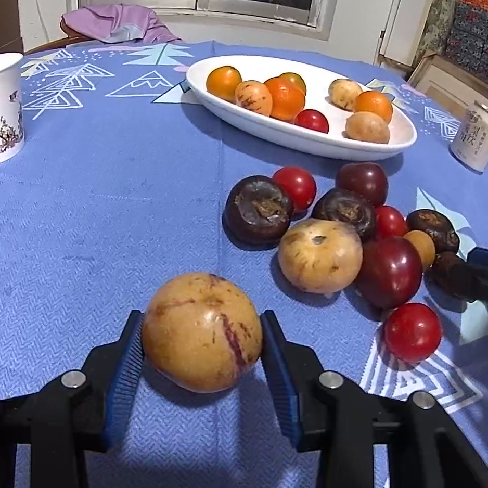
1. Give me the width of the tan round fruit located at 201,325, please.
Something like 4.1 centimetres.
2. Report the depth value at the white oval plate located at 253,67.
About 37.7 centimetres.
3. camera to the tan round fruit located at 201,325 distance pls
I'd estimate 9.8 centimetres.
